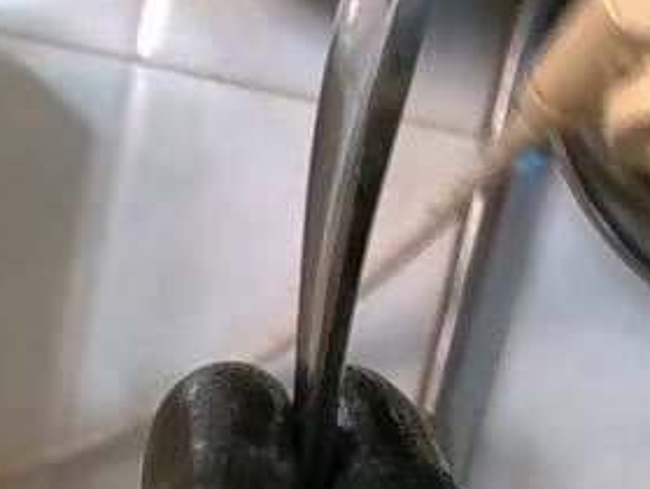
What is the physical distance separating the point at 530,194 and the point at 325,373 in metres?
0.367

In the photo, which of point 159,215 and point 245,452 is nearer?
point 245,452

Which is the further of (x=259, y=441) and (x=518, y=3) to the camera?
(x=518, y=3)

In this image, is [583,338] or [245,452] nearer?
[245,452]

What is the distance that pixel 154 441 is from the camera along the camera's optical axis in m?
0.092

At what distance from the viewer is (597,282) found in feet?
1.449

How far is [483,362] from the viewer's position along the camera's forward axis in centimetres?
44.4

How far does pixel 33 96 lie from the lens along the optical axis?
425 millimetres

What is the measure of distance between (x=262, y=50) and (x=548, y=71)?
0.199m

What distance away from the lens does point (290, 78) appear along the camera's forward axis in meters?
0.428

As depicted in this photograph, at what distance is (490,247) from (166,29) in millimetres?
171

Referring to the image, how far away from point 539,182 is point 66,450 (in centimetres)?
25.2

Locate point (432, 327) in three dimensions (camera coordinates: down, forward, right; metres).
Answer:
(0.037, 0.416, 0.046)

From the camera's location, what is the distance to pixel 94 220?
1.414 ft

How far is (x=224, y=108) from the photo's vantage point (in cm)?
42.9

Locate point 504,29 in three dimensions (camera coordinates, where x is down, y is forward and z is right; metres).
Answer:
(-0.087, 0.407, 0.072)

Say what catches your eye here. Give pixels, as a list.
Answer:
- metal spoon (369, 73)

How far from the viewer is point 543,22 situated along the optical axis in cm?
39.7
